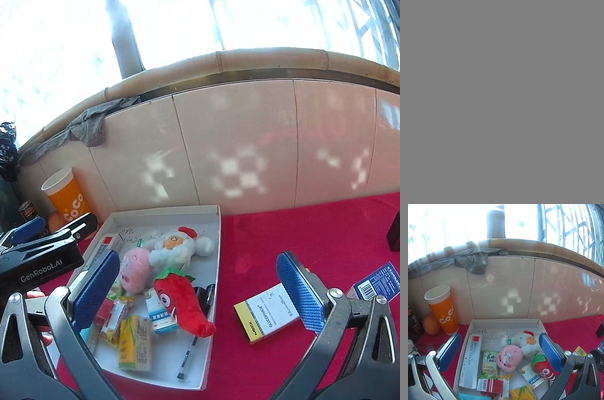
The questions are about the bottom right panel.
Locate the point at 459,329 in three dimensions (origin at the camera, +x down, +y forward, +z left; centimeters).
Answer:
(10.7, 31.4, 18.0)

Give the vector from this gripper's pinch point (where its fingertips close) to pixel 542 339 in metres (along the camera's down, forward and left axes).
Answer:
(0.002, -0.031, -0.053)

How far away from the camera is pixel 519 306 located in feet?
1.053

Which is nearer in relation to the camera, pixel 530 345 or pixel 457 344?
pixel 457 344

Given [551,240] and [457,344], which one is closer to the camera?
[457,344]

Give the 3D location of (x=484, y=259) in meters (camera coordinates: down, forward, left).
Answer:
(-0.111, 0.222, 0.056)

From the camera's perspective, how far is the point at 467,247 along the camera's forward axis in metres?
0.225

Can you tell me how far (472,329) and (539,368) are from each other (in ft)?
0.791

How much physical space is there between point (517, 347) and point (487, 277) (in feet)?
0.678

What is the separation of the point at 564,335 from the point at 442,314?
0.443 m

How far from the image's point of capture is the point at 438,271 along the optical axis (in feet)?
0.735

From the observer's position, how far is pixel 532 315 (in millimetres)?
348

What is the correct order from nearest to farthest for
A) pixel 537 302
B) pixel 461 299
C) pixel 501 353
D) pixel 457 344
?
pixel 457 344 < pixel 501 353 < pixel 461 299 < pixel 537 302

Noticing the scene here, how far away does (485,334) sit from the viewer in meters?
0.307

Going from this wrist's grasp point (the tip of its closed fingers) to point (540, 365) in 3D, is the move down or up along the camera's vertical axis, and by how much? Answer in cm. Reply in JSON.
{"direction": "down", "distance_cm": 9.8}

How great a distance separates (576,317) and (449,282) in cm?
59.6

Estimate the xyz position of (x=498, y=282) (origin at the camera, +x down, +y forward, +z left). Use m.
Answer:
(-0.059, 0.271, 0.021)

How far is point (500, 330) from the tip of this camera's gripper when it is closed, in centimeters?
20.8

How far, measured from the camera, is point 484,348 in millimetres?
255

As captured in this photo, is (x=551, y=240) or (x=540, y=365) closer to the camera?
(x=540, y=365)

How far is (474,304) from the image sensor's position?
0.981ft

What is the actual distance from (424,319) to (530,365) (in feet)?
1.226

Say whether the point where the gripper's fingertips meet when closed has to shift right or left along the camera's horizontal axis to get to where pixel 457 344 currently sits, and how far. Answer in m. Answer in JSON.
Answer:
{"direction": "left", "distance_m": 0.047}

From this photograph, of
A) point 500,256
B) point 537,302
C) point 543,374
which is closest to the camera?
point 543,374

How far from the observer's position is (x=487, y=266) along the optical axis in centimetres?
24.3

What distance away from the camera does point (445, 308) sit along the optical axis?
22.7 centimetres

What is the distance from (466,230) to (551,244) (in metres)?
0.384
